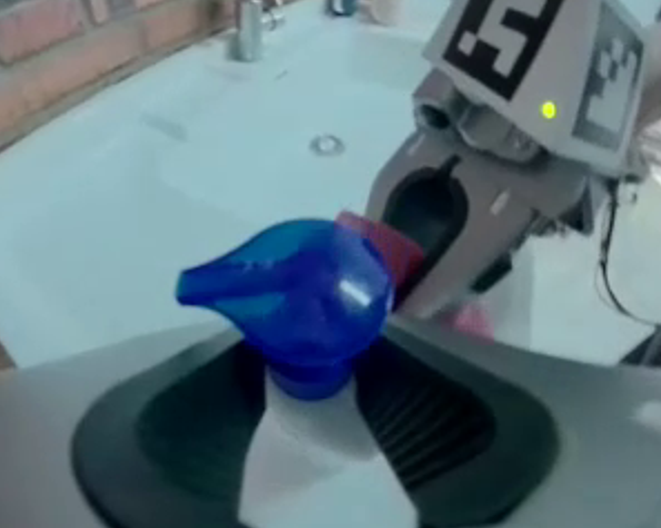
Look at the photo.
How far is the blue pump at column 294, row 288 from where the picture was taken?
Approx. 79 mm.
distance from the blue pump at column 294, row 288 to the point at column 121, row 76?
Approx. 450 mm.
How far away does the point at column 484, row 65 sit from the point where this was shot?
Approx. 114 mm.
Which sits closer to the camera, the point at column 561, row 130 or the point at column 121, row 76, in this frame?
The point at column 561, row 130.
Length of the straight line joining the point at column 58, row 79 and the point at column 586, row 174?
Approx. 474 mm.
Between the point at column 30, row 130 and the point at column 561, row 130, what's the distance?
Approx. 461 mm.
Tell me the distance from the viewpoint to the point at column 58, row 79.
Approx. 272 mm.
